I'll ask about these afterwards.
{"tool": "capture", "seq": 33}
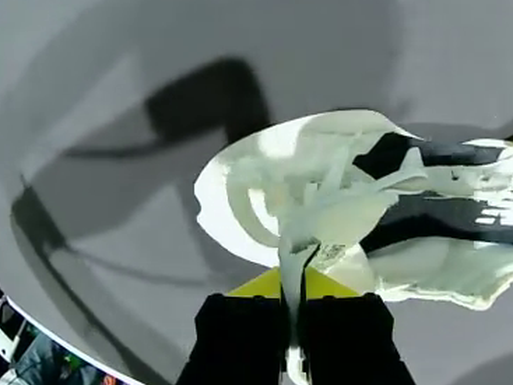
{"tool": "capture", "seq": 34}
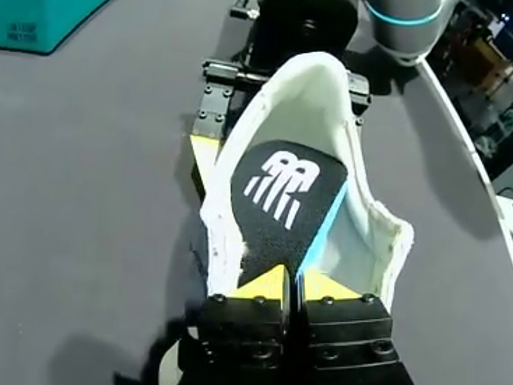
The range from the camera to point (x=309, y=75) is 137 mm.
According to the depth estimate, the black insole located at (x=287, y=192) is 146 mm from the camera.
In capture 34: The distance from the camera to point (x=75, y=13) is 262 mm.
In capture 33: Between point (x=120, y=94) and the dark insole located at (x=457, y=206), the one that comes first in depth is the dark insole located at (x=457, y=206).
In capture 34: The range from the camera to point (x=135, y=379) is 144 mm.
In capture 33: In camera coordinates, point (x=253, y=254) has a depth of 207 mm.
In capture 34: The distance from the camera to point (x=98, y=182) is 204 mm.
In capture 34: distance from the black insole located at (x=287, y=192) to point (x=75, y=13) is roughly 343 mm
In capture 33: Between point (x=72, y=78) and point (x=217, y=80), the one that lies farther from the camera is point (x=72, y=78).
